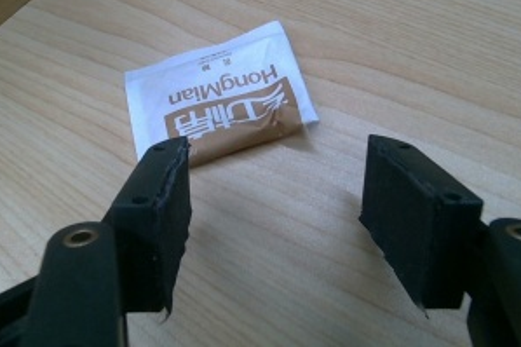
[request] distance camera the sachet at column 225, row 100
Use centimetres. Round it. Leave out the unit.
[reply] 13
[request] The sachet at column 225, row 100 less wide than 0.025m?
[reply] No
